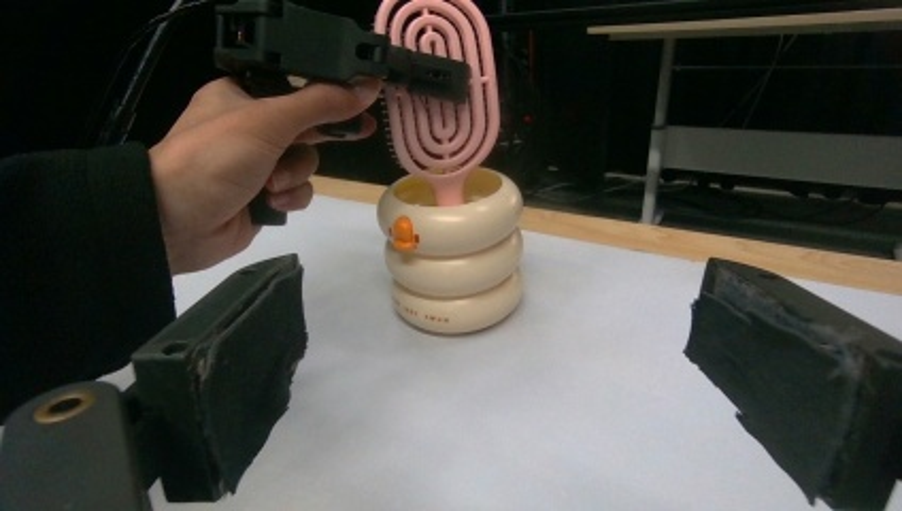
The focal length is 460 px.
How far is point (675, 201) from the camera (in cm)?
194.4
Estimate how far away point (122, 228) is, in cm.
20.0
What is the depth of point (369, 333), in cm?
34.5
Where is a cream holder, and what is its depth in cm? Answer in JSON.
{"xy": [456, 243], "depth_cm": 29.5}
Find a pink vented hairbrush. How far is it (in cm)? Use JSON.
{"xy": [443, 130], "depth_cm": 29.4}
